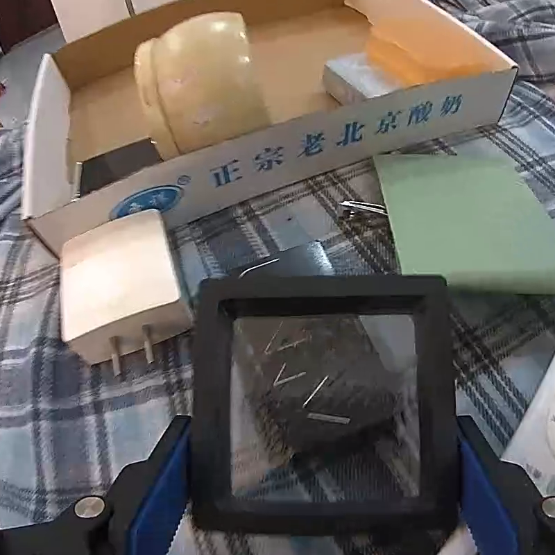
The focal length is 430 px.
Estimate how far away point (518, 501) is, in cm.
7.3
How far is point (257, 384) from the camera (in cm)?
11.5
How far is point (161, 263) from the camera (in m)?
0.141
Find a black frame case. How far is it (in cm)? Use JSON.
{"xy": [225, 300], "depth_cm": 11.0}
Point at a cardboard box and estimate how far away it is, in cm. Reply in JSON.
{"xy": [306, 19], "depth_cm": 26.8}
